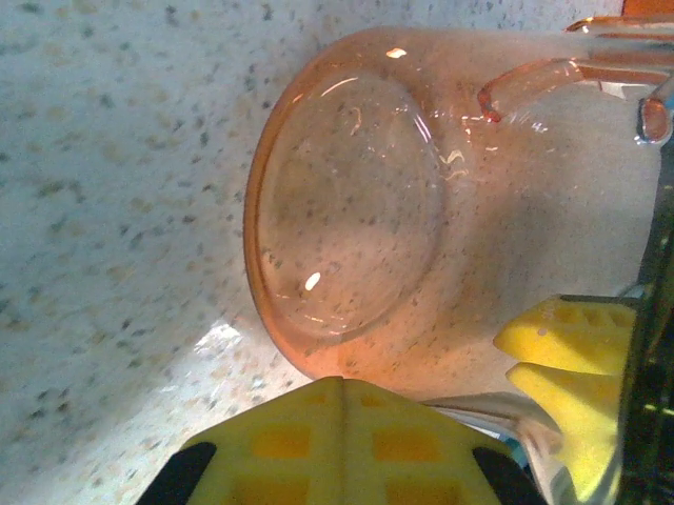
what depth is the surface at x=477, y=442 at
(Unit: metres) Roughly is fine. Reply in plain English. The surface at x=477, y=442 sits 0.06 metres from the camera.
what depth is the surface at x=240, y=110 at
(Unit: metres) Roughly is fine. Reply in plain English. The surface at x=240, y=110 sits 0.10 metres from the camera.
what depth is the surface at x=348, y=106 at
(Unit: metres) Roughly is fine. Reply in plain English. The surface at x=348, y=106 sits 0.12 metres from the camera.
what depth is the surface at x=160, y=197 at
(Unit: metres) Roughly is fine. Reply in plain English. The surface at x=160, y=197 sits 0.09 metres from the camera.
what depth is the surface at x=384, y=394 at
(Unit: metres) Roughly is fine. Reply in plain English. The surface at x=384, y=394 sits 0.08 metres from the camera.
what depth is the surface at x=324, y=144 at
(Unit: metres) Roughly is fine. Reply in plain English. The surface at x=324, y=144 sits 0.12 metres from the camera.
